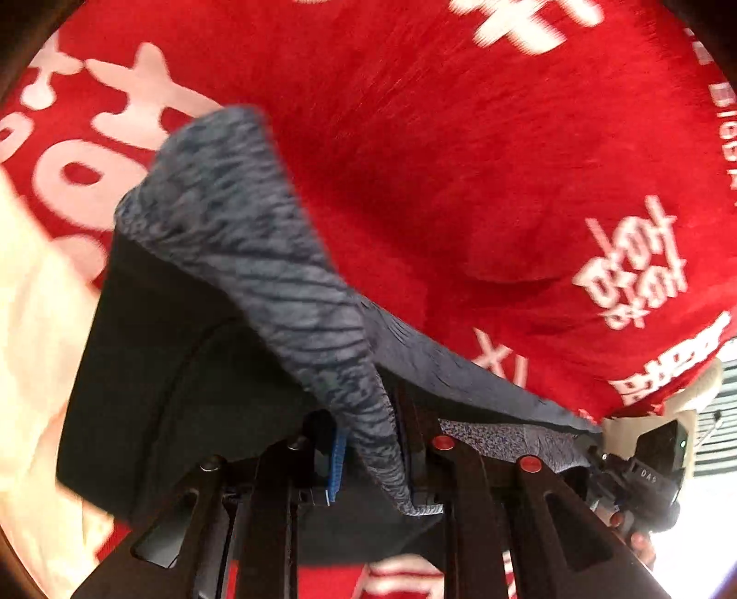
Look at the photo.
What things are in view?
Red cloth with white characters, dark and grey fabric, black grippers, part of a hand
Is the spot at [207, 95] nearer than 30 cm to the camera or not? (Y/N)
Y
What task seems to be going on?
Two grippers seem to be handling or folding a dark and grey piece of fabric.
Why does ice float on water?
Ice is less dense than liquid water, so it floats.
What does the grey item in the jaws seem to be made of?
Soft, stretchy fabric
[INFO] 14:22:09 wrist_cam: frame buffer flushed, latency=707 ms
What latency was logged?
707 ms
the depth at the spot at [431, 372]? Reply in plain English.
20.8 cm.
